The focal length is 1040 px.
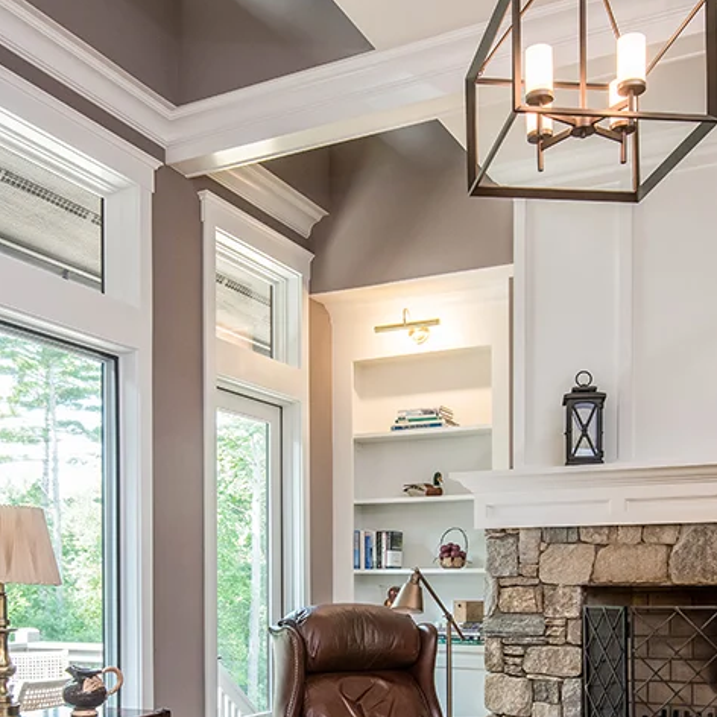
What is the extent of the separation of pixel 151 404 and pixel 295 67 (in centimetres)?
155

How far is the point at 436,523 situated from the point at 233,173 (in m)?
2.30

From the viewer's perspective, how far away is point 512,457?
5.16 meters

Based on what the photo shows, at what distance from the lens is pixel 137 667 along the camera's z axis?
4.26 m

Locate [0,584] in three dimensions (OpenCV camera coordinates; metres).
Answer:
(-1.16, 0.73, 3.29)

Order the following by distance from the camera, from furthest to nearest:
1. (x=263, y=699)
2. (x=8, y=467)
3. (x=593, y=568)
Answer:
1. (x=263, y=699)
2. (x=593, y=568)
3. (x=8, y=467)

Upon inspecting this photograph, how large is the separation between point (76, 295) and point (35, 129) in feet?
2.10

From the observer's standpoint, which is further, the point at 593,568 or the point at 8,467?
the point at 593,568

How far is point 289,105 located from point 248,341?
61.7 inches

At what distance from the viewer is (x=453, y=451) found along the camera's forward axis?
6.08 m

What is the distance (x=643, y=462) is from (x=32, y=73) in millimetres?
2953

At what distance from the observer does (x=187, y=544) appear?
4.71m

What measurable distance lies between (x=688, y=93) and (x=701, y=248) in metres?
0.73

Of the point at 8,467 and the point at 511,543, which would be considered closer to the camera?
the point at 8,467

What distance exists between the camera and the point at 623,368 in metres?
4.74

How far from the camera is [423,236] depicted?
18.9 ft

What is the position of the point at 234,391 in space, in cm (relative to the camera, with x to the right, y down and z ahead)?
(-65, 17, 544)

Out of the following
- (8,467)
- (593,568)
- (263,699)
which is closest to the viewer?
(8,467)

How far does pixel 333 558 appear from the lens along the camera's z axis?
19.9 ft

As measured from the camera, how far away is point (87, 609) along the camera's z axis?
4.22 meters

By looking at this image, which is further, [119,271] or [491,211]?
[491,211]

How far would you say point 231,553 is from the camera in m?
5.36

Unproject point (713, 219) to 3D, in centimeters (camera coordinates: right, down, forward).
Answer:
(156, -61, 468)
